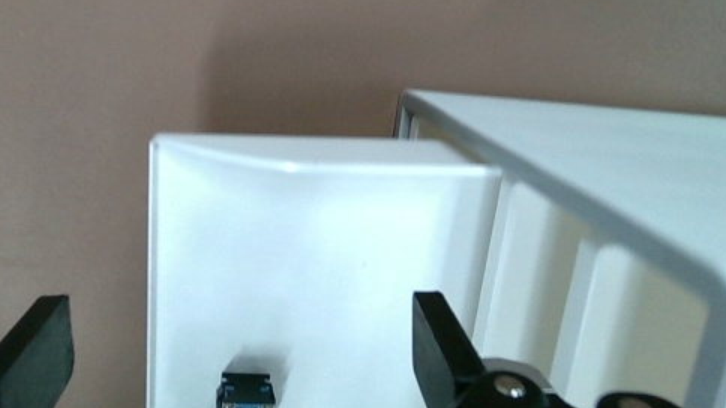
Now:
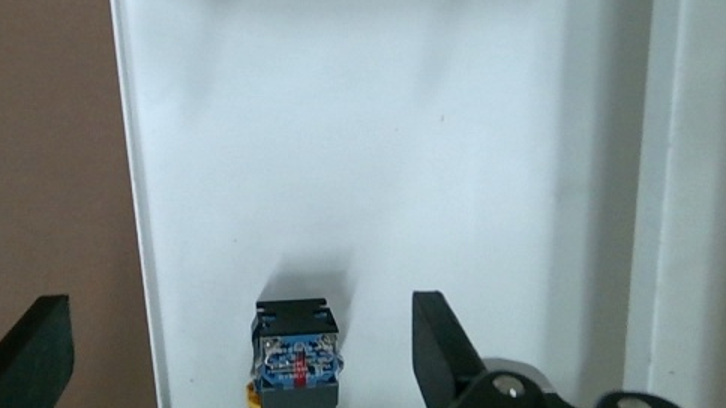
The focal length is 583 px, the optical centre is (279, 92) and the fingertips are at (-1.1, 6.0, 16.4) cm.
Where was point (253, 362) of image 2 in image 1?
out of view
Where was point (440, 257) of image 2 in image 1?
[354, 354]
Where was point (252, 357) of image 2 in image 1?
out of view
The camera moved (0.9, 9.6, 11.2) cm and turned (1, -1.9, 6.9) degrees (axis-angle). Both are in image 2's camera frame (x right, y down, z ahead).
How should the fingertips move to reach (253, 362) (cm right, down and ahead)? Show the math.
In image 1: out of view, so can't triangulate
Estimated depth ~ 26.3 cm
Right of the camera = (x - centre x) * depth / focal length = (253 - 279) * 26.3 / 583 = -1.2 cm
Down from the camera = (y - centre y) * depth / focal length = (362 - 92) * 26.3 / 583 = 12.2 cm
From the fingertips = (right, down, depth) - fingertips = (-1.2, 12.2, 26.3) - (-1.1, 6.0, 16.4) = (-0.1, 6.2, 9.9) cm
Would the fingertips close on that exact spot? no
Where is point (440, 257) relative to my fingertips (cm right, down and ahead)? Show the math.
In image 1: (354, 354)
Lens distortion: small
With the camera's turn undone = (354, 354) rotated by (-1, 1.9, -6.9) degrees = (406, 356)
Shift in y = 356 - 257 = 99 px
Pixels from centre = 356 - 92 = 264 px
Depth = (focal length * move down - pixels from centre * move ahead) / shift = (583 * 9.6 - 264 * 11.2) / 99 = (5596.8 - 2956.8) / 99 = 2640 / 99 = 26.7 cm
Right of the camera = (x - centre x) * depth / focal length = (440 - 279) * 26.7 / 583 = 7.4 cm
Down from the camera = (y - centre y) * depth / focal length = (257 - 92) * 26.7 / 583 = 7.6 cm
From the fingertips = (right, down, depth) - fingertips = (7.4, 7.6, 26.7) - (-1.1, 6.0, 16.4) = (8.5, 1.6, 10.3) cm
Would the fingertips close on that exact spot? no
